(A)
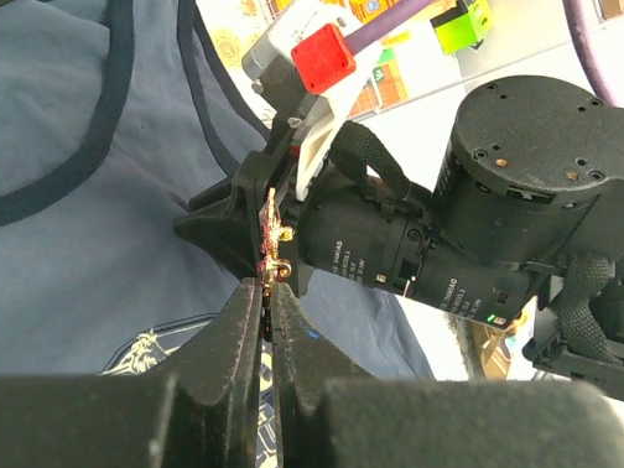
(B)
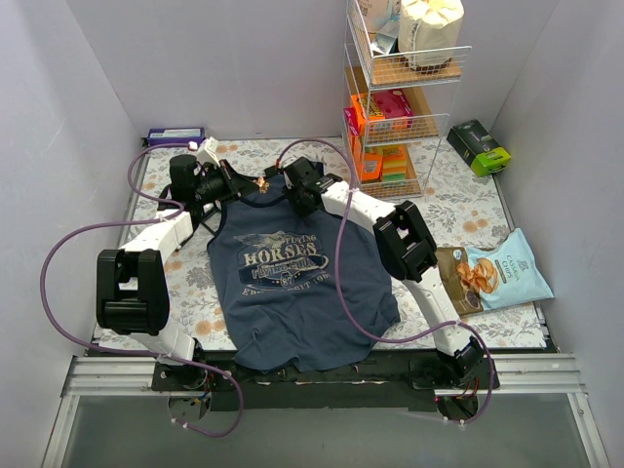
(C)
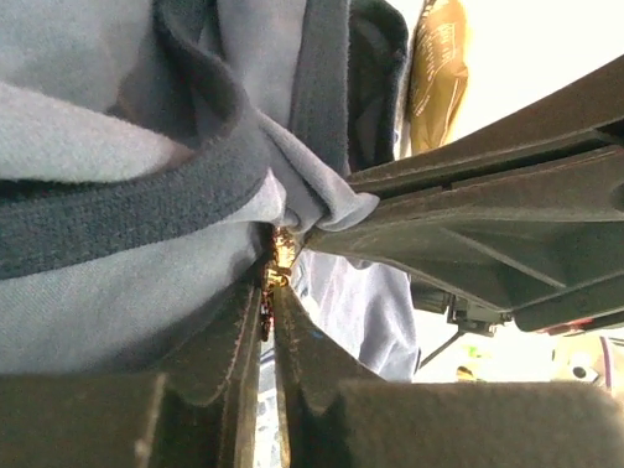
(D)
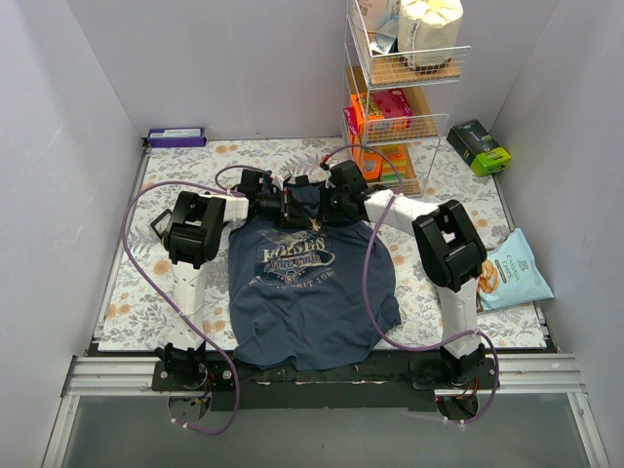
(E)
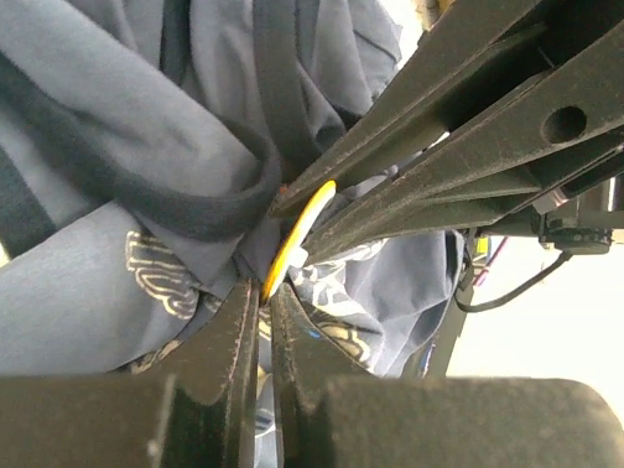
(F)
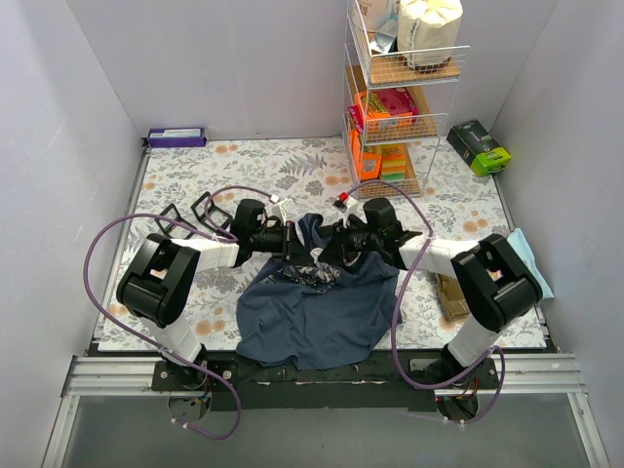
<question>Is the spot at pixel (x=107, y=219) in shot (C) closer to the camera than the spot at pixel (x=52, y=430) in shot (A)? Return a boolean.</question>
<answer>False</answer>
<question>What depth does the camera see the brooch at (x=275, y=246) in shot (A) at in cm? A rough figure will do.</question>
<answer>15 cm</answer>
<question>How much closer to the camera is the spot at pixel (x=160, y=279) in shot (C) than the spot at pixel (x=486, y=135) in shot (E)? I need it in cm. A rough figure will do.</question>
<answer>2 cm</answer>
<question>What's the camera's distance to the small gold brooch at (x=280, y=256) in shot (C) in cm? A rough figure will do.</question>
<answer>14 cm</answer>
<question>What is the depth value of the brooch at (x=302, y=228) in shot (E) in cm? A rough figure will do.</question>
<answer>14 cm</answer>
